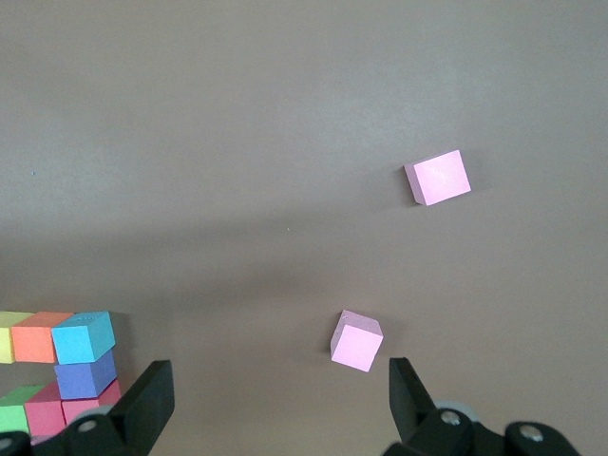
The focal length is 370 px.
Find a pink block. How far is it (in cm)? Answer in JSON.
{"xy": [357, 336], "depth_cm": 53.6}
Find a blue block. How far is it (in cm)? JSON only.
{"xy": [83, 337], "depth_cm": 56.0}
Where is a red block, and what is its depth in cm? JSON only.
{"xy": [43, 408], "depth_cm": 58.5}
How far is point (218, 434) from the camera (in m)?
0.644
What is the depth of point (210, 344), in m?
0.615
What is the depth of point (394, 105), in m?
0.536
